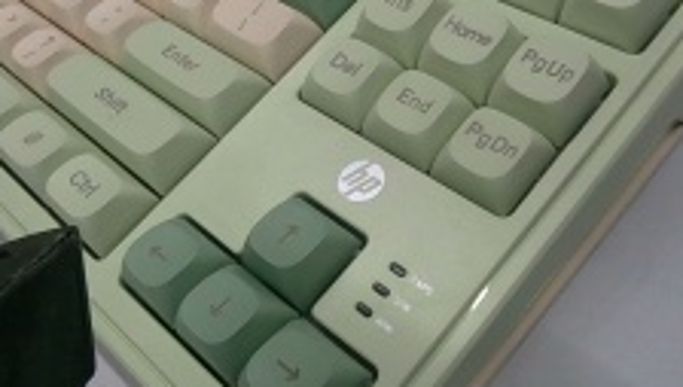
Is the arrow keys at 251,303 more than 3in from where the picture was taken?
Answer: Yep.
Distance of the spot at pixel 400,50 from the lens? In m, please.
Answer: 0.147m.
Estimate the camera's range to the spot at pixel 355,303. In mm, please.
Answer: The camera is 123mm from the spot at pixel 355,303.
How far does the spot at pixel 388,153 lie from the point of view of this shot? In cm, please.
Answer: 13.8cm, roughly.
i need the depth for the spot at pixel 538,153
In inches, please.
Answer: The spot at pixel 538,153 sits about 5.0in away.
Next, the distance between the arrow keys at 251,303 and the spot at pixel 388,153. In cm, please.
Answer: Looks like 4.2cm.
